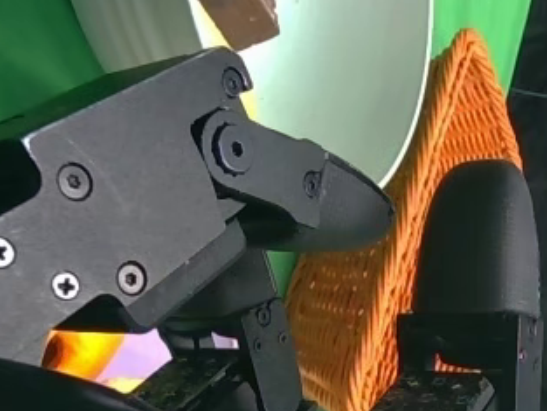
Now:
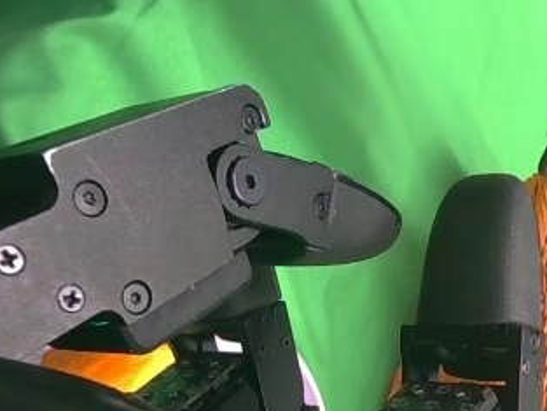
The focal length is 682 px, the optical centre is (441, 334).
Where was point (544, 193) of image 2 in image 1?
[443, 75]
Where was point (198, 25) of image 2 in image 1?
out of view
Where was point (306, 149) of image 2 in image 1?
hidden
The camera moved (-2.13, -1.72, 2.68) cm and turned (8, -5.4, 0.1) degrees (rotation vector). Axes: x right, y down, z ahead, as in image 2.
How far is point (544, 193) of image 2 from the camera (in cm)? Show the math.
Match in image 1: (443, 75)
Lens distortion: small
Without the rotation = (443, 75) rotated by (-8, 5.4, -0.1) degrees = (506, 178)
Disparity in x = 506 - 544 = -38 px
Pixels from centre = 506 - 441 = 65 px
Depth = (focal length * move right - pixels from centre * move ahead) / disparity = (682 * (-2.13) - 65 * 2.68) / (-38) = (-1452.66 - 174.2) / (-38) = -1626.86 / (-38) = 42.8 cm
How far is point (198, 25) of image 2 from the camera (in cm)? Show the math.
Match in image 1: out of view, so can't triangulate
Depth by eye ~ 26.7 cm
